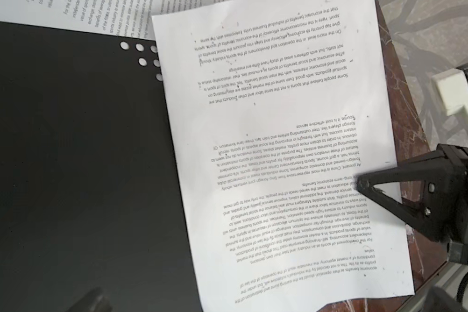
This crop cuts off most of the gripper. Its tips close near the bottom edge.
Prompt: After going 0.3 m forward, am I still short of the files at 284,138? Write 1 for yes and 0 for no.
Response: 0

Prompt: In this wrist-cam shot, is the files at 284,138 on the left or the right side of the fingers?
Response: right

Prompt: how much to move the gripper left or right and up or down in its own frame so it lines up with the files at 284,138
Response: 0.021 m to the right, 0.060 m down

